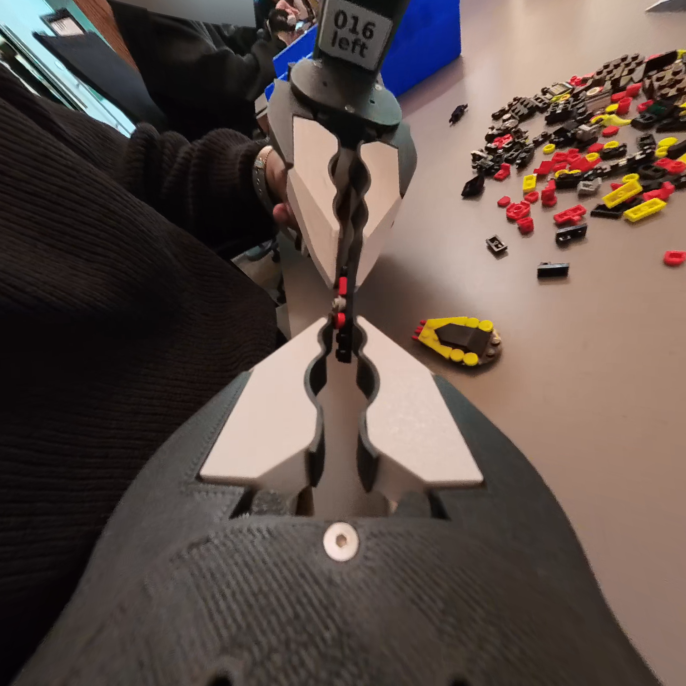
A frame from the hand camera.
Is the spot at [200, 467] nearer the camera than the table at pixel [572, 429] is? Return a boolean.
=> true
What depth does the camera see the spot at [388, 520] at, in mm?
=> 53mm
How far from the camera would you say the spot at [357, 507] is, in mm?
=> 166mm
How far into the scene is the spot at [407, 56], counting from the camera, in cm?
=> 40.3cm
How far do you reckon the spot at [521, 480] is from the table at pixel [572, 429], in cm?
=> 10.4cm
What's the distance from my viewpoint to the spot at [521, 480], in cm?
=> 6.4cm
